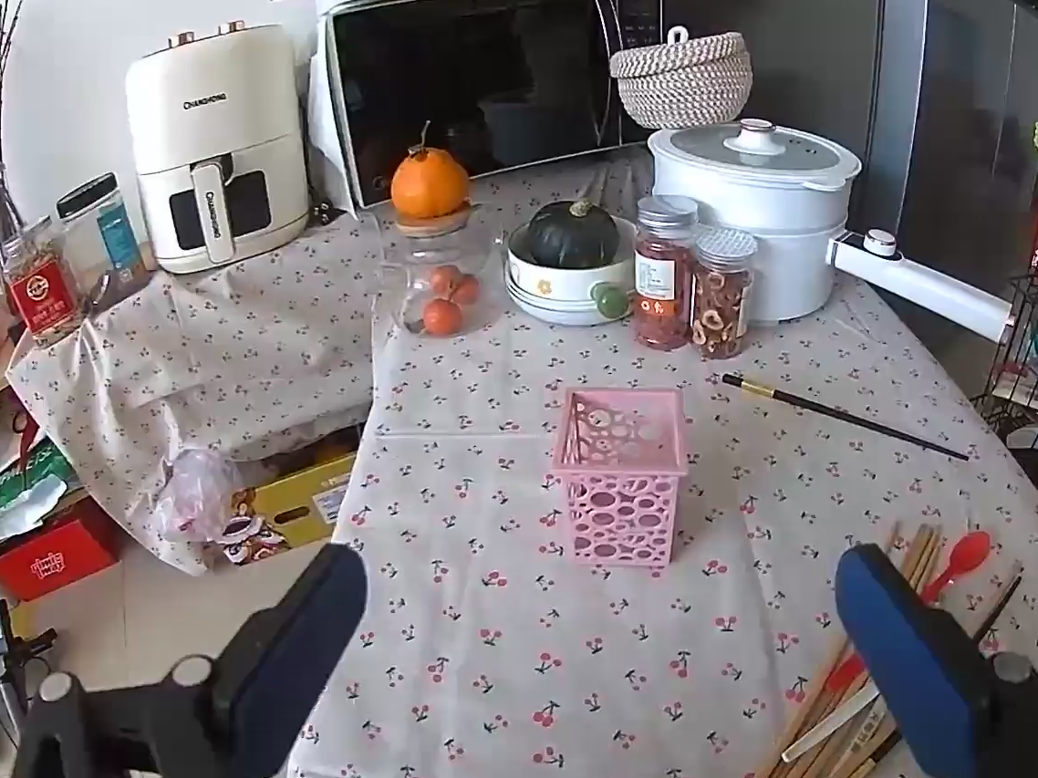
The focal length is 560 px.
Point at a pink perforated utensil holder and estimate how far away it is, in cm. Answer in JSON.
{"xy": [635, 507], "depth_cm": 33.5}
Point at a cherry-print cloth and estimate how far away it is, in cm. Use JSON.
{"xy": [529, 745], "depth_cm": 27.1}
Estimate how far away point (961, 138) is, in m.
0.688
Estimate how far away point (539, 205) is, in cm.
77.6
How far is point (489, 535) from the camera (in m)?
0.396
